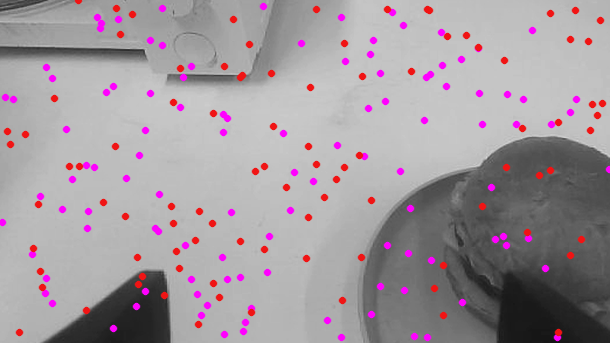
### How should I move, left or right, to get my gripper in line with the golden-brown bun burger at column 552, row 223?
Right

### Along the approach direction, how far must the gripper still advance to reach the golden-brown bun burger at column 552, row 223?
17.1 cm

